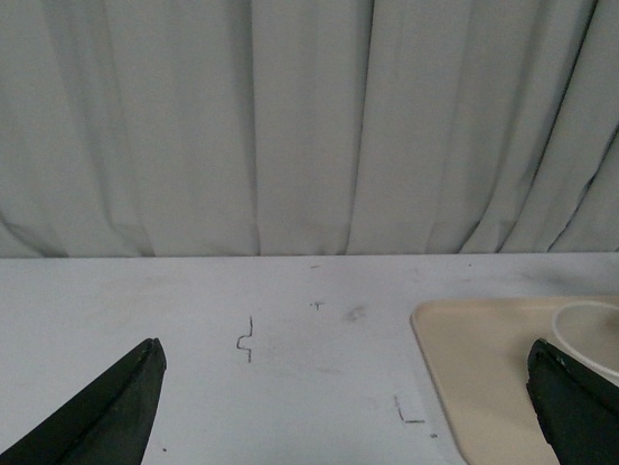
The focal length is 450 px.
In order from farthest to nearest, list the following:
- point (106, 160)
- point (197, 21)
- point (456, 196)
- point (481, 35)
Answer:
point (456, 196) > point (106, 160) > point (481, 35) > point (197, 21)

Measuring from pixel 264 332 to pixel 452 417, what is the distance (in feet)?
0.68

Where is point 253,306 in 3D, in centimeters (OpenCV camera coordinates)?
(-6.6, 8.7, 52.1)

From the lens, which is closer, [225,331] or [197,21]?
[197,21]

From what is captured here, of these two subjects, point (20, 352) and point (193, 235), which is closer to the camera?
point (20, 352)

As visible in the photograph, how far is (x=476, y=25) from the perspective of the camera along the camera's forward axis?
18.40 inches

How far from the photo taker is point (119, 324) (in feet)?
1.61

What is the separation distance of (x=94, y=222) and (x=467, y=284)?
1.576 feet

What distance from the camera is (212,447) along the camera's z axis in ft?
1.17

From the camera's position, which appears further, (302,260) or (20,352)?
(302,260)

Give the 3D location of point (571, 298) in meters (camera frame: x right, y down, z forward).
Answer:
(0.311, 0.079, 0.533)

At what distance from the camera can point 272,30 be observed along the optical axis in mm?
436

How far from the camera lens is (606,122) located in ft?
1.69

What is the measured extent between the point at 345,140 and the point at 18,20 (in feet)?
1.13

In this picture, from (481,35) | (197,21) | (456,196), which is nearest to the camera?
(197,21)

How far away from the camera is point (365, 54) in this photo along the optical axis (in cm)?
46.2

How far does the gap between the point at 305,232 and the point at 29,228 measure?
36.0 cm

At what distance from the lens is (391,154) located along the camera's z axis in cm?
51.9

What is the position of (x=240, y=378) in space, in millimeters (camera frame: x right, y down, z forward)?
(-67, 140, 423)

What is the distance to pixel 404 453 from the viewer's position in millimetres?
356

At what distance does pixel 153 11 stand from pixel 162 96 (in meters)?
0.08

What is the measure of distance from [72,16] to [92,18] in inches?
0.72

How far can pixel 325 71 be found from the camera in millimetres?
463
